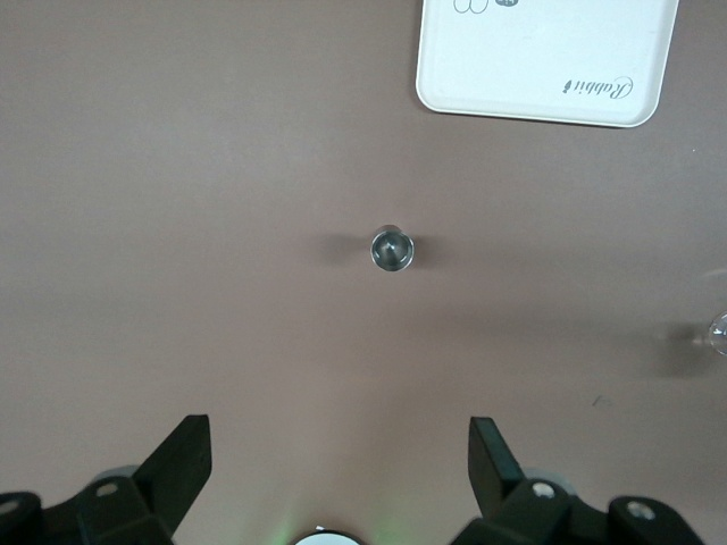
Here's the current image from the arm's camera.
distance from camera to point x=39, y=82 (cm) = 57.3
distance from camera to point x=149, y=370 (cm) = 64.9
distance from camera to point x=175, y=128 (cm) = 58.1
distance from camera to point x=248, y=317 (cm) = 63.0
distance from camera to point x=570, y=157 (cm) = 57.9
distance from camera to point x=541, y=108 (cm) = 56.5
